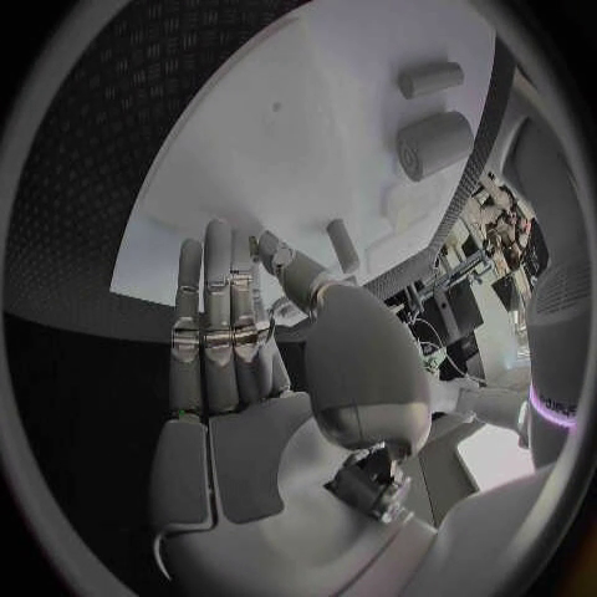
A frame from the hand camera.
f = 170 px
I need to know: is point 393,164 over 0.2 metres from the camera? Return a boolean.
False
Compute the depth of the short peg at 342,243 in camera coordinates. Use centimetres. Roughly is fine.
13 centimetres
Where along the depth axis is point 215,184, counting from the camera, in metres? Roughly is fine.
0.08 metres
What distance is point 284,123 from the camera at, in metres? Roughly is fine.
0.07 metres
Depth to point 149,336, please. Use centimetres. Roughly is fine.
22 centimetres
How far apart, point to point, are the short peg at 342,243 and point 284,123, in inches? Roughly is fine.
3 inches
